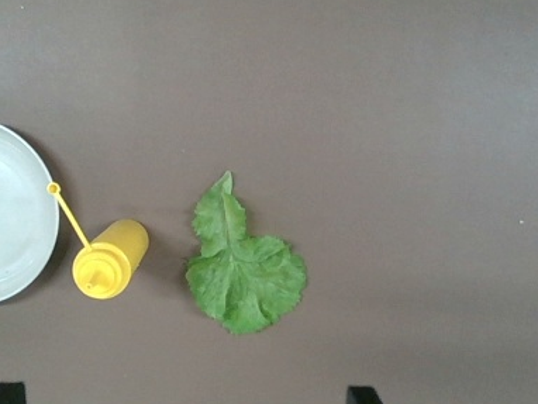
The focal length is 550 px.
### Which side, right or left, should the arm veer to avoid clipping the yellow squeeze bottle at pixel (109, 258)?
Right

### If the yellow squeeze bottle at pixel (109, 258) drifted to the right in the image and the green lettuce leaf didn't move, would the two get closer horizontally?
Yes

